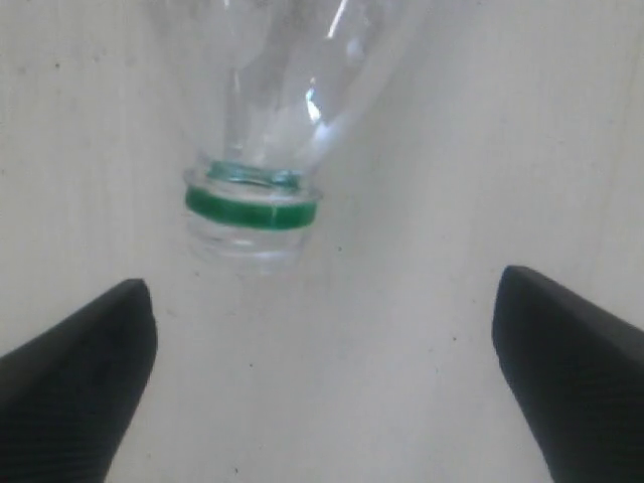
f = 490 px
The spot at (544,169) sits 0.138 meters from the camera.
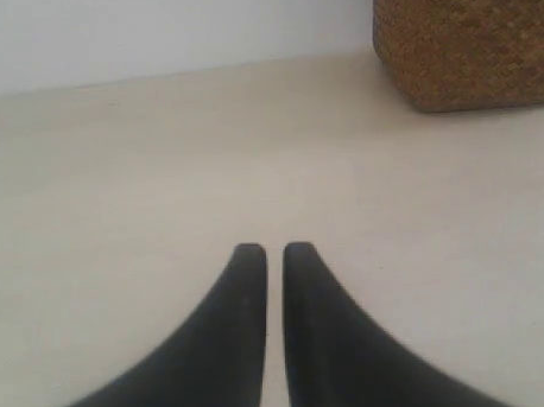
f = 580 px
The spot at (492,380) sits 0.323 meters from the camera.
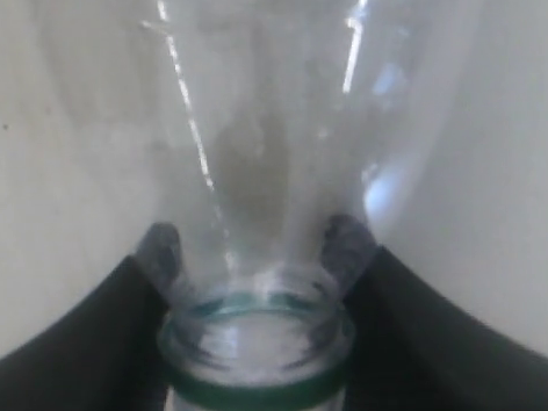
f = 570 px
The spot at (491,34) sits 0.105 meters from the camera.
